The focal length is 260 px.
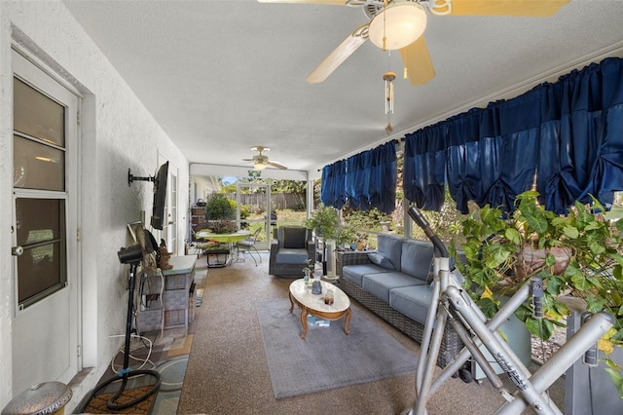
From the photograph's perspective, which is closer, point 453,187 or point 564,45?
point 564,45

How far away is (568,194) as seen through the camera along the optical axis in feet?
6.30

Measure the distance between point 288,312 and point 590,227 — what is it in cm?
283

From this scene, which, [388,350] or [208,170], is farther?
[208,170]

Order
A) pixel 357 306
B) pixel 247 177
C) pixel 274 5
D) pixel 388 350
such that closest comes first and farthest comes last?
pixel 274 5, pixel 388 350, pixel 357 306, pixel 247 177

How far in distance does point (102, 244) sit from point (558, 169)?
3.48m

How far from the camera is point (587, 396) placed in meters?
1.29

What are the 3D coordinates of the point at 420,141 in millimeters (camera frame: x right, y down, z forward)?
(1377, -834, 3309)

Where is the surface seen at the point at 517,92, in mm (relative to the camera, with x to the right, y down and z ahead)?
(1852, -1038, 2346)

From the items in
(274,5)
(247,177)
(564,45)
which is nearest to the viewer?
(274,5)

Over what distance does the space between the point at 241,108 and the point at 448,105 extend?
228 centimetres

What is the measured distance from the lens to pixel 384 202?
414cm

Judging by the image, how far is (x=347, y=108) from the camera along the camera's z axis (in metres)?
2.94

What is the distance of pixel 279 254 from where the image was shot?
4.58 meters

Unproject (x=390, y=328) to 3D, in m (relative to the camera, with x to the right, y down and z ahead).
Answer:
(0.85, 1.30, 2.80)

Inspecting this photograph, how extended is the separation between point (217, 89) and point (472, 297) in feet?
8.43

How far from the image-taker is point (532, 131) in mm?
2146

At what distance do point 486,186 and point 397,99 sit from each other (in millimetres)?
1231

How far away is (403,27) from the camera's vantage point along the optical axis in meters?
1.02

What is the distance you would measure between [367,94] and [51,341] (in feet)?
9.90

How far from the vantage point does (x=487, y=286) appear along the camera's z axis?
1.24 meters

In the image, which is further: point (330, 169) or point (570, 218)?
point (330, 169)

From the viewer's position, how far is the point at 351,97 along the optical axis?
8.64 ft
